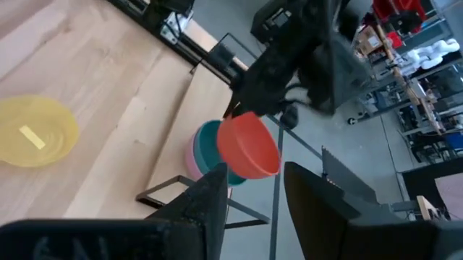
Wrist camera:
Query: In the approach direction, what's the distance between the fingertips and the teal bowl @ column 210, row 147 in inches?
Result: approx. 13 inches
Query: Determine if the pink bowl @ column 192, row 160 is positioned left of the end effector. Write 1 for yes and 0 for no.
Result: 1
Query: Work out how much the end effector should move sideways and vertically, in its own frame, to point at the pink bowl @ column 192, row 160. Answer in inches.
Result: left by 3 inches, then down by 6 inches
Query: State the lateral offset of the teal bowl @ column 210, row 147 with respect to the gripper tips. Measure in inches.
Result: left by 2 inches
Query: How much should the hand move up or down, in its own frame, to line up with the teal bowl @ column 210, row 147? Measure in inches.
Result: down by 5 inches
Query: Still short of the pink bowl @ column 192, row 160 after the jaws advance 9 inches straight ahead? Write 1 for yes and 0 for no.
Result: 1
